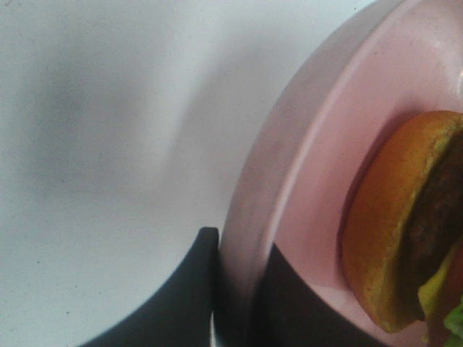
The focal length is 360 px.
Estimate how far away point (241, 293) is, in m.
0.084
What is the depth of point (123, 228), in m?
0.171
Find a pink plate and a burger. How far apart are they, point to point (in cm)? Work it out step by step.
Pink plate: at (389, 66), depth ≈ 13.0 cm
Burger: at (401, 236), depth ≈ 12.9 cm
Difference across the image ≈ 6.0 cm
Depth difference = 13.0 − 12.9 = 0.1 cm
Total distance = √(difference across the image² + depth difference²) = √(6.0² + 0.1²) = 6.0 cm
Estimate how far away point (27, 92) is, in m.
0.140
